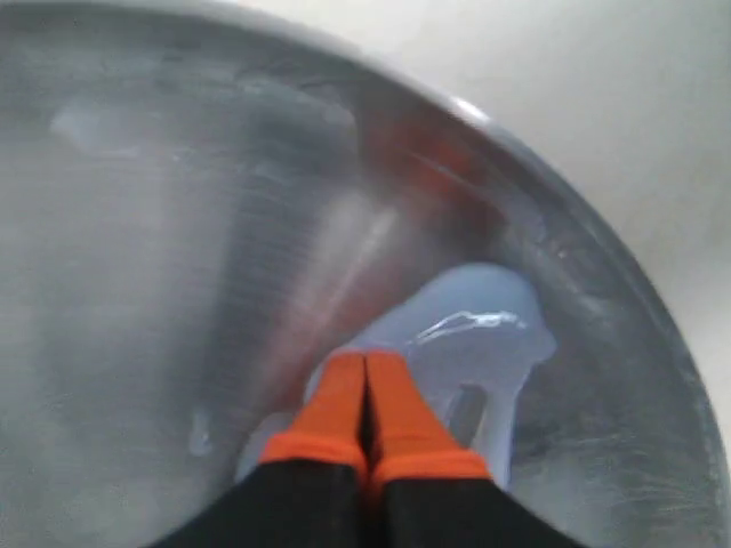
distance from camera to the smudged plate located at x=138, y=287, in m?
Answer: 0.114 m
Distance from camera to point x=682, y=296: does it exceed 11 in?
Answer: No
